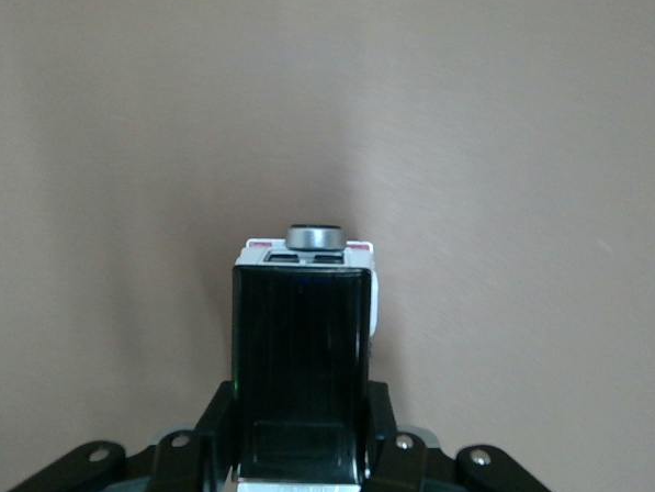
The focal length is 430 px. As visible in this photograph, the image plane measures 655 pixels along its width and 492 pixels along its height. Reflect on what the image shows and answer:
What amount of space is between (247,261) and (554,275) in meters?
0.139

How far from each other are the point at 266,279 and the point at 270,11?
11.9cm

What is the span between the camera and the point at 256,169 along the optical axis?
185mm

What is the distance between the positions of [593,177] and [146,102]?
19.9 cm

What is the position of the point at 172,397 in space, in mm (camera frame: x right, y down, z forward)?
(-70, 68, 190)

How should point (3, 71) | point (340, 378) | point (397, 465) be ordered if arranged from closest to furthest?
1. point (397, 465)
2. point (340, 378)
3. point (3, 71)

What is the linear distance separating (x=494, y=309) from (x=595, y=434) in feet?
0.257

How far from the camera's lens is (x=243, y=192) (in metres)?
0.186

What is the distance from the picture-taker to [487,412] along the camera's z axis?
193 mm

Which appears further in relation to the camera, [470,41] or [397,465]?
[470,41]

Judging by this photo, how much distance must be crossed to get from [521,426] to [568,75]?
16.0 cm

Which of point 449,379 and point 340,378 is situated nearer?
point 340,378

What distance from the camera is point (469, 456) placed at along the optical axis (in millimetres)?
107

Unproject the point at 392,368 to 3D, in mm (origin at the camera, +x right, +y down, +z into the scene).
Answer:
(29, 56, 191)

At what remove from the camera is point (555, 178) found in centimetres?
18.7

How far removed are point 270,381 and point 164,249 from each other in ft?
0.273

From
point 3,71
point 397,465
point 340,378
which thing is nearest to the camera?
point 397,465

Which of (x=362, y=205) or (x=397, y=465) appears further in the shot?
(x=362, y=205)

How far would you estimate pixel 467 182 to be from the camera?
0.187 metres

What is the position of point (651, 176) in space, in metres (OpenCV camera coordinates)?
(0.146, -0.031, 0.188)

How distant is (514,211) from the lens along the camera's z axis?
188 mm

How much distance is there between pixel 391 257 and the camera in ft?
0.618

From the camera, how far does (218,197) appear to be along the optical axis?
18.6cm
